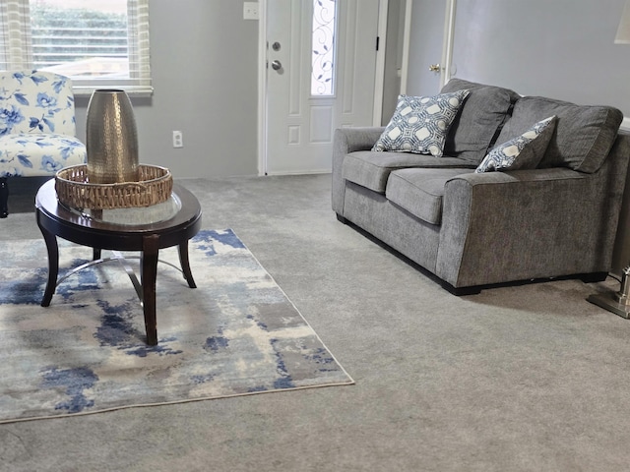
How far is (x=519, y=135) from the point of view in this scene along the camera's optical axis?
369 centimetres

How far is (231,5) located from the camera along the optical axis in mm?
5266

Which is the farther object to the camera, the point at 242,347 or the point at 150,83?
the point at 150,83

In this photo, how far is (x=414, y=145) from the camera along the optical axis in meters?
4.13

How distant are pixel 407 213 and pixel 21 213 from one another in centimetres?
237

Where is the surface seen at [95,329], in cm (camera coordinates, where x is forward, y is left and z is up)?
(278, 86, -37)

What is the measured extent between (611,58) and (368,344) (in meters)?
2.02

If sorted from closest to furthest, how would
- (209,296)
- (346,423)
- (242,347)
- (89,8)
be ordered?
(346,423), (242,347), (209,296), (89,8)

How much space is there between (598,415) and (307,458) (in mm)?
993

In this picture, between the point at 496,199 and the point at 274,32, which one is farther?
the point at 274,32

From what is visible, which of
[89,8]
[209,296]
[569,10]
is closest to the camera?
[209,296]

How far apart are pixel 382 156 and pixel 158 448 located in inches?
94.7

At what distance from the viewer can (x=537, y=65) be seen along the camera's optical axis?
414 cm

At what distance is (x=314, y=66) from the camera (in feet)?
18.6

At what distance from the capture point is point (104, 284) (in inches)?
127

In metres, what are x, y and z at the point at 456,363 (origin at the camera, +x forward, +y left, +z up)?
(2.65, -0.52, -0.47)

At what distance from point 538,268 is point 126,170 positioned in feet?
6.44

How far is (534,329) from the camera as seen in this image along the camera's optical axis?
298 centimetres

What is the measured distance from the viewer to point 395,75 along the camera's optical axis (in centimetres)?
593

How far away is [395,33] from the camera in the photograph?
19.2 ft

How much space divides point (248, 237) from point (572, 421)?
7.39ft

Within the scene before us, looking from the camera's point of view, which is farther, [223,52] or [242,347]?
[223,52]

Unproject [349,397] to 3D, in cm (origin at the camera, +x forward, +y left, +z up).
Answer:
(237, -12, -54)
